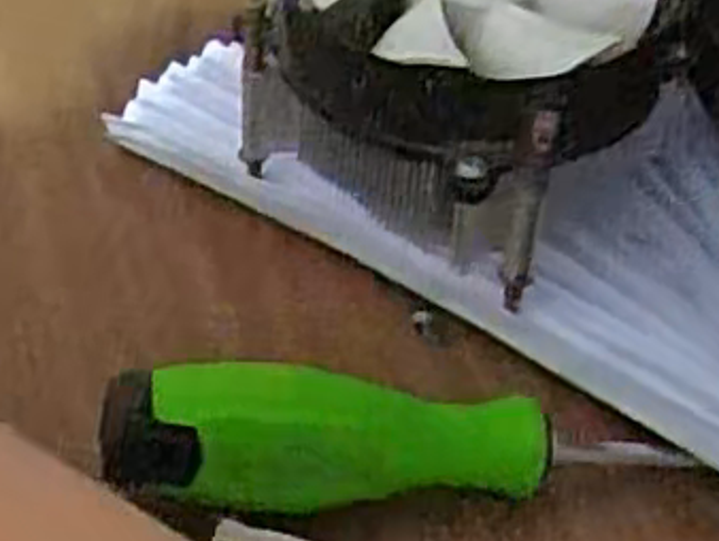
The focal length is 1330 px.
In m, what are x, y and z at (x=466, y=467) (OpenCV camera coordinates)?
(0.024, 0.043, 0.295)

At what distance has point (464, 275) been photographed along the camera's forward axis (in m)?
0.314

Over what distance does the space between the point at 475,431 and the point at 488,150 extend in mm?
61

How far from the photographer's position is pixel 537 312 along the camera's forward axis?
314 millimetres

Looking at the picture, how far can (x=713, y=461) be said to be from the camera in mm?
299

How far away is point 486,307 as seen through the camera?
12.55 inches

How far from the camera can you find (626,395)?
12.04 inches

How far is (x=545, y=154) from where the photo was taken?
286 mm

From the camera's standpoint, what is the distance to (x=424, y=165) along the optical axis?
0.962ft

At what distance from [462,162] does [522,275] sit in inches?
1.23

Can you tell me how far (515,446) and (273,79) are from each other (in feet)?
0.339

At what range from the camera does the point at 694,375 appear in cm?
30.6

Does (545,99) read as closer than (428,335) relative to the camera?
Yes

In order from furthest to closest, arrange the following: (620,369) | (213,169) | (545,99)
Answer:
(213,169) → (620,369) → (545,99)

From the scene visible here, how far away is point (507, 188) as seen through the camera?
0.292m

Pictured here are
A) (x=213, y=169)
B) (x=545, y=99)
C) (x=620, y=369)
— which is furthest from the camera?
(x=213, y=169)

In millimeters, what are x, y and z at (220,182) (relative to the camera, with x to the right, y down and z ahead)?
(-36, -23, 342)

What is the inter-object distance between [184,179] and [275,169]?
32 millimetres

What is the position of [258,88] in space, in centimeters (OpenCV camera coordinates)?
(-2.4, -4.4, 31.9)

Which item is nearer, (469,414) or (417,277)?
(469,414)

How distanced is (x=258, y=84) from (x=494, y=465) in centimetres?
10.6
